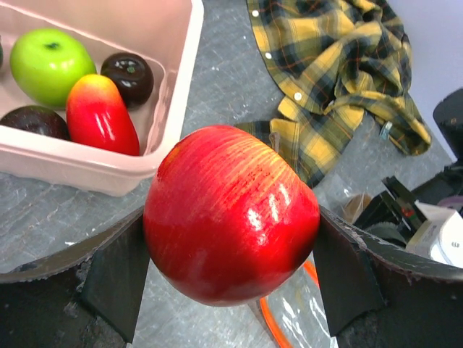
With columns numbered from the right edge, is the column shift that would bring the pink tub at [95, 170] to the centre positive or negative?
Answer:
Negative.
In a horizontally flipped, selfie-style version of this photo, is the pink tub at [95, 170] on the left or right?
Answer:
Right.
